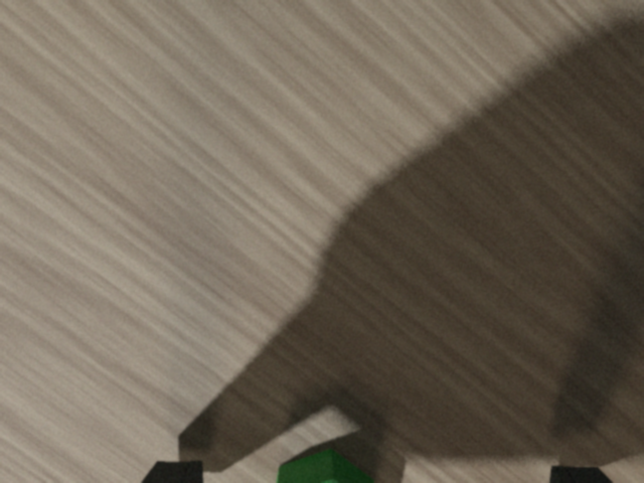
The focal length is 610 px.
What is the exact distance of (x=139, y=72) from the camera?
0.340ft

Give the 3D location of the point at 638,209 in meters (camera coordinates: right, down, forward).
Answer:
(0.058, -0.006, 0.111)

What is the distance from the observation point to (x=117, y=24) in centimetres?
10.2

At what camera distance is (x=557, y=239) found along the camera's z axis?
0.367ft

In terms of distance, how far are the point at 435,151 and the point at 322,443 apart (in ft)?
0.198

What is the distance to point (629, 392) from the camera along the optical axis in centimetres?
11.9

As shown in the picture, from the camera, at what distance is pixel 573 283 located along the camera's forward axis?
11.4 cm

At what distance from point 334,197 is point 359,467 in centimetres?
5.4

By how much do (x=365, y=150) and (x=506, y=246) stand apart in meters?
0.031

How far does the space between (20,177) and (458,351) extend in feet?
0.281

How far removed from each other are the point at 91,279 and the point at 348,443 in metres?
0.058

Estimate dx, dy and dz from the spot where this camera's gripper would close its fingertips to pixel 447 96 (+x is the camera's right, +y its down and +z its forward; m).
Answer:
(0.011, -0.070, -0.010)

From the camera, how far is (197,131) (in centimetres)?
10.6

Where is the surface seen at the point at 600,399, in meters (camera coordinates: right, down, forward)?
(0.054, 0.031, 0.119)

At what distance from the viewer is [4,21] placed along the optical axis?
101 mm

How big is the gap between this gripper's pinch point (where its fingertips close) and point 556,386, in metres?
0.039

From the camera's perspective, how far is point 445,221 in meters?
0.111

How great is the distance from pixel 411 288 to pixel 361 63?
1.62 inches

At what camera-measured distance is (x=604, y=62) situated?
0.105 meters

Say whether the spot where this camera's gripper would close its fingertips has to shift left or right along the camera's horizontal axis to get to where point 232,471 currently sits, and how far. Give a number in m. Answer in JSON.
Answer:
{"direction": "left", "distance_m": 0.028}

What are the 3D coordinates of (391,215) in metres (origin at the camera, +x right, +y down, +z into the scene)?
(0.013, -0.005, 0.110)
